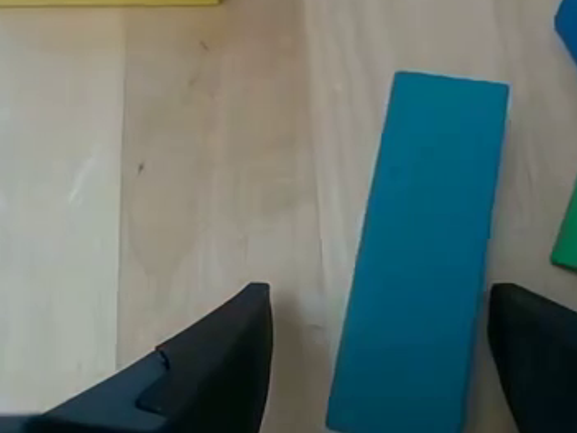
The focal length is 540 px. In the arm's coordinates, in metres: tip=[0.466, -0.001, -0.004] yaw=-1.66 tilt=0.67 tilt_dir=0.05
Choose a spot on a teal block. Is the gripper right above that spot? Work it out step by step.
Teal block: pixel (420, 259)
Going straight down, the gripper lands at: (382, 317)
Gap right in the picture ≈ 0.007 m
Gap up in the picture ≈ 0.008 m
Picture right, in the arm's axes = (cos(yaw), sin(yaw)) = (cos(-1.66), sin(-1.66)) = (-0.089, -0.996)
Picture up, in the arm's axes = (-sin(yaw), cos(yaw)) = (0.996, -0.089)
Move = gap right × picture right + gap up × picture up = 0.007 × (-0.089, -0.996) + 0.008 × (0.996, -0.089) = (0.007, -0.008) m
Goal = tip + move = (0.466, -0.001) + (0.007, -0.008) = (0.473, -0.009) m
Distance to move = √(0.007² + (-0.008)²) = 0.011 m
Lined up (within 0.02 m)? 0.011 < 0.02, so yes
